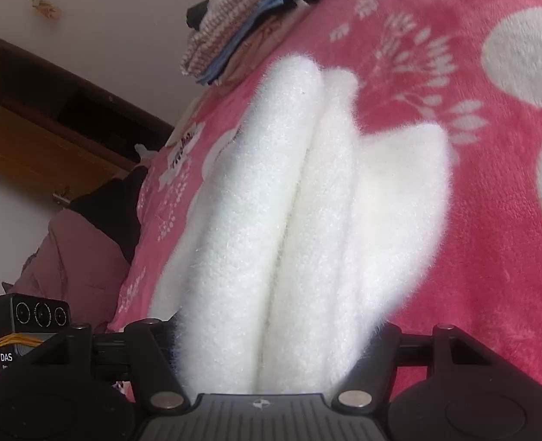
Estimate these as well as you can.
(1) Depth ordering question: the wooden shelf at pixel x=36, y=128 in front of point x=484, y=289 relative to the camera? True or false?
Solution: false
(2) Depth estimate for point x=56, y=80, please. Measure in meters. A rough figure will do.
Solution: 1.92 m
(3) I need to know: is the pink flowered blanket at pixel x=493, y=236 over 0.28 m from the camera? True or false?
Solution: false
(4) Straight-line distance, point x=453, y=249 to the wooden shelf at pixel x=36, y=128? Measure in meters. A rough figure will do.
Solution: 3.06 m
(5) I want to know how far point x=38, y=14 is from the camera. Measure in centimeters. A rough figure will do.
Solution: 134 cm
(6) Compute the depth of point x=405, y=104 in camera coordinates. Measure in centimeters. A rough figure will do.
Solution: 22 cm
